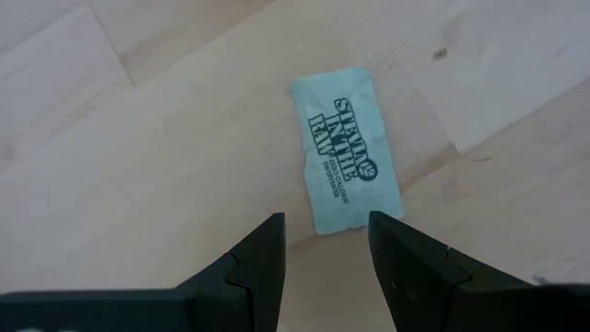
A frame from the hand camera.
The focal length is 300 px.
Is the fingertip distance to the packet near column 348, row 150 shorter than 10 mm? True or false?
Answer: False.
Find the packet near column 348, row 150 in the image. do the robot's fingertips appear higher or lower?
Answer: Lower.
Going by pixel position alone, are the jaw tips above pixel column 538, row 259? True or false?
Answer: True.
